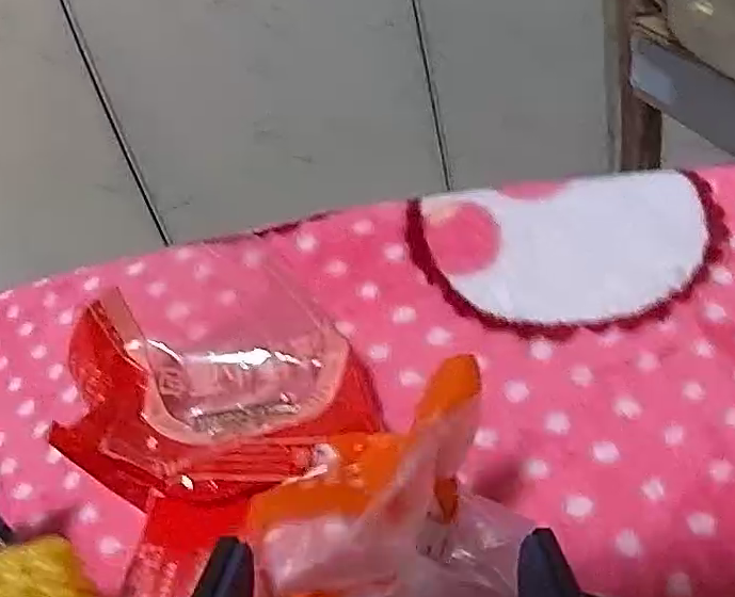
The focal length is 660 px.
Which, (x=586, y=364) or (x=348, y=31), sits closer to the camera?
(x=586, y=364)

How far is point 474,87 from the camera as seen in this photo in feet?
2.810

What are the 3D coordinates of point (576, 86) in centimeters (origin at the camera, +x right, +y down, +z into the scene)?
(30.2, -31.7, 89.9)

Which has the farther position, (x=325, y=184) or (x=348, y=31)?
(x=325, y=184)

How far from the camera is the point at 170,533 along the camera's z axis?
149mm

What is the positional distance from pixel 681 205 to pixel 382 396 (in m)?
0.133

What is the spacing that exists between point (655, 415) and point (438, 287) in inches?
3.37

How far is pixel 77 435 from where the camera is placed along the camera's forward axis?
0.152 m

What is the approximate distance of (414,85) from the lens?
2.731 feet

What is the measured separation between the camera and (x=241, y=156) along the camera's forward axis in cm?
81.9

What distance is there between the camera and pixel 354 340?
21.8 cm

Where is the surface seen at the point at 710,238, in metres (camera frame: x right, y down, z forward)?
(0.123, -0.025, 0.214)

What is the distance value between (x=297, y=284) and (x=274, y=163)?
0.635m

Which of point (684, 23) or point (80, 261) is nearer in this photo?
point (684, 23)

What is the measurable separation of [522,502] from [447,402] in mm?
58

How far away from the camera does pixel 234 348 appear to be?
0.699ft

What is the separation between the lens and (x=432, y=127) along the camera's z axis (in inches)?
34.51

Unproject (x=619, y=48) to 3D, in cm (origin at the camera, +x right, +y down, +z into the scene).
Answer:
(15.2, -15.8, 36.5)

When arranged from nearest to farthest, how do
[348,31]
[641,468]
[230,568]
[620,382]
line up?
[230,568]
[641,468]
[620,382]
[348,31]

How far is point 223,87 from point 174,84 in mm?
60

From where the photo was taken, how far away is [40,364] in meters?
0.244

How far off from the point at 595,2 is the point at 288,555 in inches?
36.23

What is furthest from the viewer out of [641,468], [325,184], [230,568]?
[325,184]
